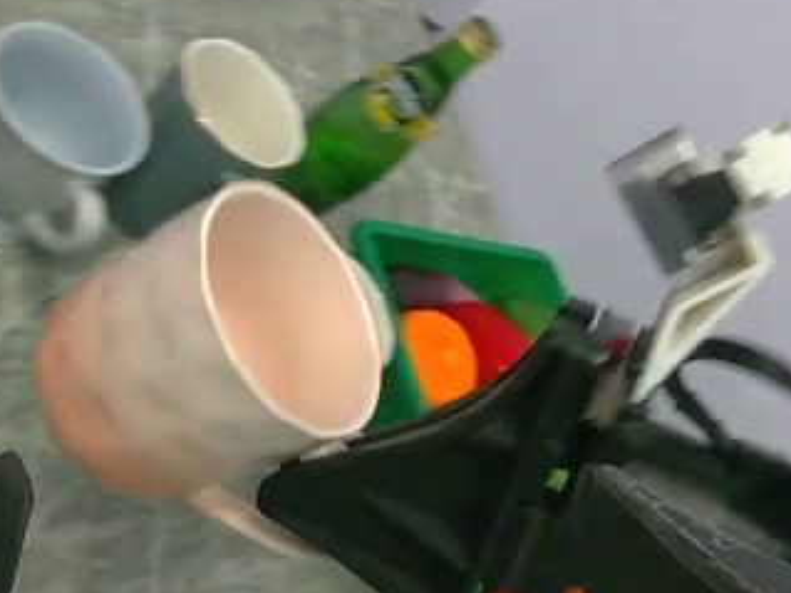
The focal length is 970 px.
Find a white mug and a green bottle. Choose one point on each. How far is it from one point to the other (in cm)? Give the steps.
White mug: pixel (216, 348), depth ~ 27.9 cm
Green bottle: pixel (375, 117), depth ~ 64.4 cm
Offset across the image ~ 17.1 cm
Depth offset = 64.4 - 27.9 = 36.5 cm
Straight-line distance = sqrt(offset across the image**2 + depth offset**2) = sqrt(17.1**2 + 36.5**2) = 40.3 cm
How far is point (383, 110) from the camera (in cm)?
64.1
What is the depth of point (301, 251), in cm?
34.3
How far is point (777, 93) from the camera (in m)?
0.790
